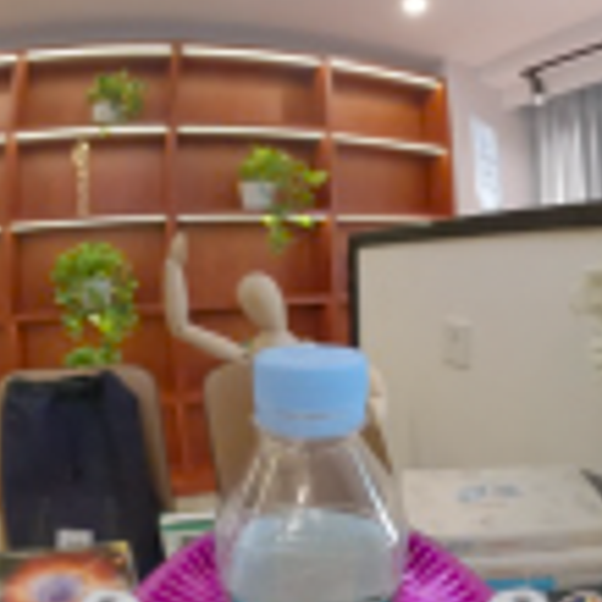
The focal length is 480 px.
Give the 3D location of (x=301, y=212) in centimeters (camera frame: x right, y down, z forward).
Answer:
(-0.1, -44.7, 240.7)

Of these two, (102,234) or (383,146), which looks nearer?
(102,234)

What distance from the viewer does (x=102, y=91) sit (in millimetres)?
2003

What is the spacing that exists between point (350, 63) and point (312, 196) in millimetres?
814

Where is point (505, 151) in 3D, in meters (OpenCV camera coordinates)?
(1.297, -0.969, 2.791)

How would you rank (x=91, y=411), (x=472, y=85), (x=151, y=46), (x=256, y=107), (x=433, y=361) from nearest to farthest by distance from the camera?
(x=91, y=411) < (x=433, y=361) < (x=151, y=46) < (x=256, y=107) < (x=472, y=85)

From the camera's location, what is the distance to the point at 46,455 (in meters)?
0.819

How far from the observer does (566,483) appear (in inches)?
18.36

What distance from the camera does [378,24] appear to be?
2259 millimetres

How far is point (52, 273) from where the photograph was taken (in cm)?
199.1

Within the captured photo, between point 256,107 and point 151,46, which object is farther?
point 256,107

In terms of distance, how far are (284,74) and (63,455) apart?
2.348m

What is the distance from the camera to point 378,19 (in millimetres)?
2205

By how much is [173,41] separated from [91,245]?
1096 millimetres

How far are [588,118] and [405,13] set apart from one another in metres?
1.239

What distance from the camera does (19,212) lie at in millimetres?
2066

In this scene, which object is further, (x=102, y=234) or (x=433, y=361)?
(x=102, y=234)

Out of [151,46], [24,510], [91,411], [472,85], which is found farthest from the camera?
[472,85]

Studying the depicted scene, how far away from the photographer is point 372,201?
274.3 centimetres

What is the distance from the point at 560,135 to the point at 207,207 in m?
2.170

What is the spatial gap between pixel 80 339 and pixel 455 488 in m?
2.097

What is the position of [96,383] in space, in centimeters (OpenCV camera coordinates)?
(-41.2, 16.2, 90.1)

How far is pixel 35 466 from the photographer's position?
80.3 cm
